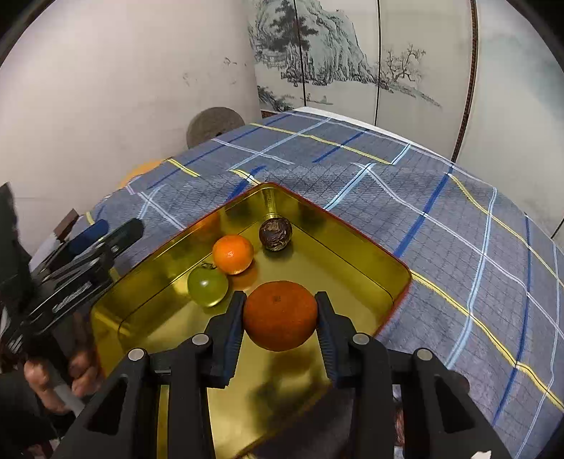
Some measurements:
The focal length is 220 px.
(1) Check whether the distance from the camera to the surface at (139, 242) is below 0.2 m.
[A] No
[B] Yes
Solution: [A] No
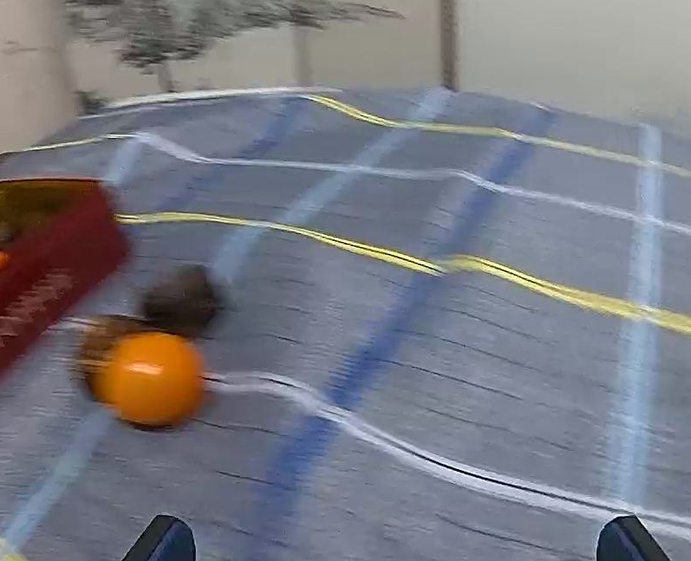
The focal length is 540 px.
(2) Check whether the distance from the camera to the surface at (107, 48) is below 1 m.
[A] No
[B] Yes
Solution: [A] No
